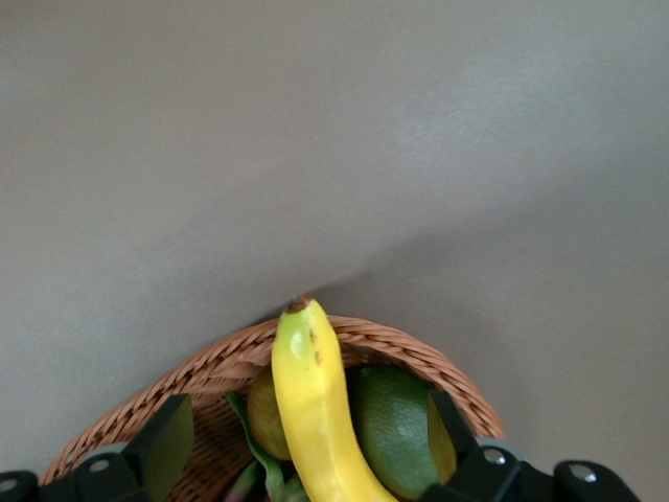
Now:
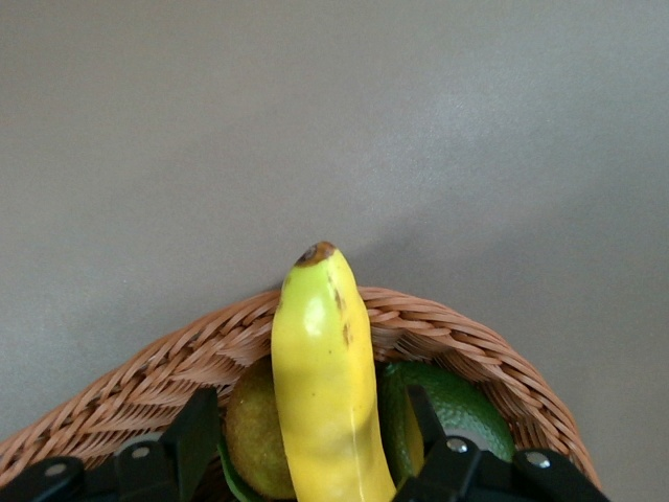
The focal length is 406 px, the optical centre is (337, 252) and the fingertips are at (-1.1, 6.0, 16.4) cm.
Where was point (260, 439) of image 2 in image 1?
[270, 419]
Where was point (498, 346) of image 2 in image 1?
[438, 361]
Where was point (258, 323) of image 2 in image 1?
[267, 341]
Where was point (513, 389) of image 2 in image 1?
[449, 391]
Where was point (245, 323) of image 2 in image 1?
[258, 341]
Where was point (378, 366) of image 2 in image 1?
[355, 370]
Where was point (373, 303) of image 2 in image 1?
[346, 329]
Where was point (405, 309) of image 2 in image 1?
[369, 333]
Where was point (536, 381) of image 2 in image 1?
[467, 386]
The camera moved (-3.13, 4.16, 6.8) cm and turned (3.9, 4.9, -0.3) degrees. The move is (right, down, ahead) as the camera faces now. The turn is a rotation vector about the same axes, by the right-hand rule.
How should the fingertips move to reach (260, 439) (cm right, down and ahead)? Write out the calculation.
In image 1: (270, 419)
Lens distortion: small
With the camera's turn undone = (270, 419) rotated by (-3.9, -4.9, 0.3) degrees = (230, 455)
Parallax in x = 230 − 260 = -30 px
Pixels from centre = 230 − 337 = -107 px
Depth = (focal length × move right − pixels from centre × move ahead) ÷ parallax = (406 × (-3.13) − (-107) × 6.8) ÷ (-30) = (-1270.78 − (-727.6)) ÷ (-30) = -543.18 ÷ (-30) = 18.1 cm
Right of the camera = (x − centre x) × depth ÷ focal length = (260 − 337) × 18.1 ÷ 406 = -3.4 cm
Down from the camera = (y − centre y) × depth ÷ focal length = (439 − 252) × 18.1 ÷ 406 = 8.3 cm
From the fingertips = (right, down, depth) − fingertips = (-3.4, 8.3, 18.1) − (-1.1, 6.0, 16.4) = (-2.3, 2.3, 1.7) cm
Would closing now pinch that exact spot? no
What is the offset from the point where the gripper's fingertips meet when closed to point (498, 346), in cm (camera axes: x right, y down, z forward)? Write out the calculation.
In image 1: (438, 361)
Lens distortion: small
With the camera's turn undone = (438, 361) rotated by (-3.9, -4.9, 0.3) degrees = (403, 389)
Parallax in x = 403 − 498 = -95 px
Pixels from centre = 403 − 337 = 66 px
Depth = (focal length × move right − pixels from centre × move ahead) ÷ parallax = (406 × (-3.13) − 66 × 6.8) ÷ (-95) = (-1270.78 − 448.8) ÷ (-95) = -1719.58 ÷ (-95) = 18.1 cm
Right of the camera = (x − centre x) × depth ÷ focal length = (498 − 337) × 18.1 ÷ 406 = 7.2 cm
Down from the camera = (y − centre y) × depth ÷ focal length = (346 − 252) × 18.1 ÷ 406 = 4.2 cm
From the fingertips = (right, down, depth) − fingertips = (7.2, 4.2, 18.1) − (-1.1, 6.0, 16.4) = (8.3, -1.8, 1.7) cm
Would closing now pinch that exact spot? no
